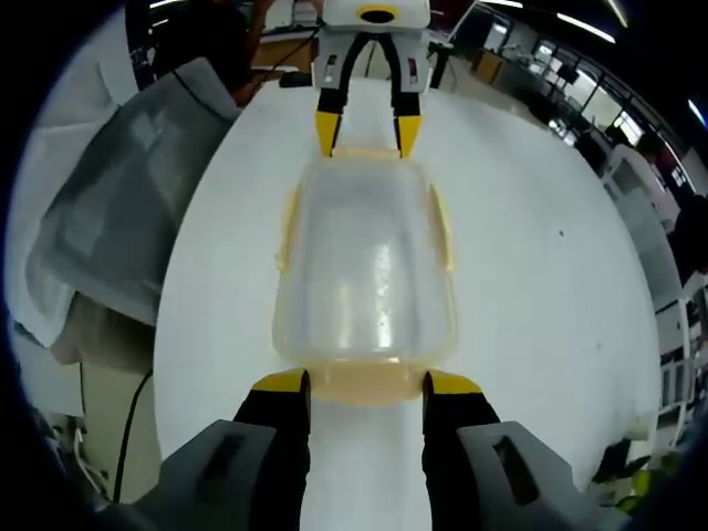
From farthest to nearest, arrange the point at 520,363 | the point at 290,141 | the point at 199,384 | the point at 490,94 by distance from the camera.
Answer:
the point at 490,94 > the point at 290,141 > the point at 520,363 > the point at 199,384

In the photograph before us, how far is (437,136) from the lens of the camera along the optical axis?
1.182ft

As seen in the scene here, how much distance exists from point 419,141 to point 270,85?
0.43 m

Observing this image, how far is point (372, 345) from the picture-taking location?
0.613 ft

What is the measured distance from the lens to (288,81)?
0.41m

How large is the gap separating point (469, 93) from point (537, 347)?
3.73 metres

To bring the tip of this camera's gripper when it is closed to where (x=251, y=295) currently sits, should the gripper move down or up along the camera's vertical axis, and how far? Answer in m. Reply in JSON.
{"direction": "up", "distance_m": 0.030}

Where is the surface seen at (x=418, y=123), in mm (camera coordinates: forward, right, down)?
(171, 48, -126)

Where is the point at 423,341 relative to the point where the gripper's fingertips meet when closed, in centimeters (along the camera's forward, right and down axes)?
(7.4, 4.3, 1.0)

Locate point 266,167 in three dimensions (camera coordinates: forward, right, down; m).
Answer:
(0.283, -0.135, -0.140)

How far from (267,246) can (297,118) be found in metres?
0.27

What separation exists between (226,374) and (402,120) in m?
0.27

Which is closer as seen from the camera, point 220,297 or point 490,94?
point 220,297

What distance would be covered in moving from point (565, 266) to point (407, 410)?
32.4cm

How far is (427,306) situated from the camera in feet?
0.71

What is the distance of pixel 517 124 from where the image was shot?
0.49m

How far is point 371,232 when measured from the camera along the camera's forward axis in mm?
240

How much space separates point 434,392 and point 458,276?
0.573ft

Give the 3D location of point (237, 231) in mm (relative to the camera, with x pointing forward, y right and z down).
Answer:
(235, -142, -42)

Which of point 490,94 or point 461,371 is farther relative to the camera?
point 490,94

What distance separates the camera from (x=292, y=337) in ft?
0.63

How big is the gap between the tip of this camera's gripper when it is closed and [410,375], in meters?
0.02

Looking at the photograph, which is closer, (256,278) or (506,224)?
(256,278)

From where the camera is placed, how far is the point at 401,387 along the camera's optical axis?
108mm

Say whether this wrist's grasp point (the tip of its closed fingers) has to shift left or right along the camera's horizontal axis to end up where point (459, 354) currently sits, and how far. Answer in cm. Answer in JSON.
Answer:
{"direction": "right", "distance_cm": 8.1}

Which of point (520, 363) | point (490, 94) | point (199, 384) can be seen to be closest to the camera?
point (199, 384)

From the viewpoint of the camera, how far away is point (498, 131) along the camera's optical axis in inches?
16.93
